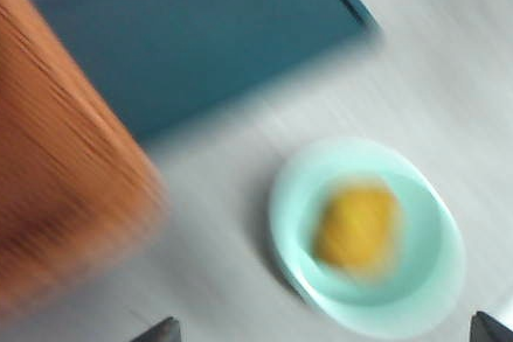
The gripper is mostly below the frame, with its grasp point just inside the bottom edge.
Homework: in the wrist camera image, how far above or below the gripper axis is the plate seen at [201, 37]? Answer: 4.7 centimeters up
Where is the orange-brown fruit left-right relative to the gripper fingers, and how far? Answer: 1.7 centimeters right
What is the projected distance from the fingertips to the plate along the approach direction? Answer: ~32.1 centimeters
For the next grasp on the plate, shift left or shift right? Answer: left
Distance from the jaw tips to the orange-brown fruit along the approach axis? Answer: ~20.3 centimeters
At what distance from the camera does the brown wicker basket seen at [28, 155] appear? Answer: ~32.3 centimeters
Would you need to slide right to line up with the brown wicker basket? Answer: no
